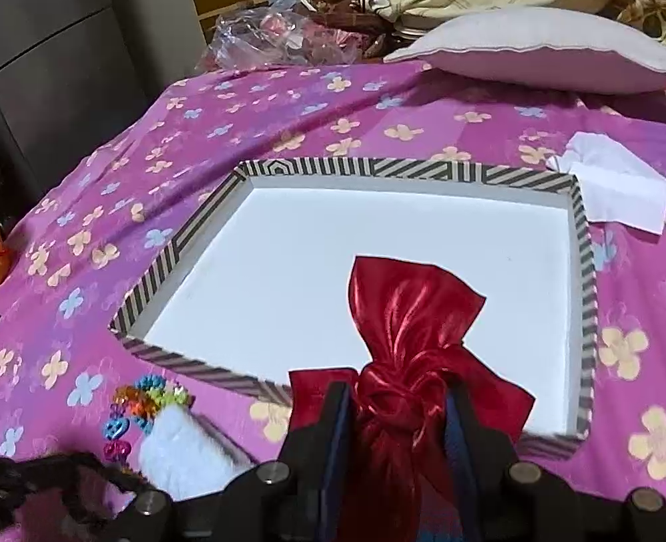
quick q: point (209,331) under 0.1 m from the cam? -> No
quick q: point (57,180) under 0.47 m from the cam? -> No
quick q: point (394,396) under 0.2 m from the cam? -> Yes
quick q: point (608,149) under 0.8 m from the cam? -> Yes
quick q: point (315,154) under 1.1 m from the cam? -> Yes
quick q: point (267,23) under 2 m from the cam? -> Yes
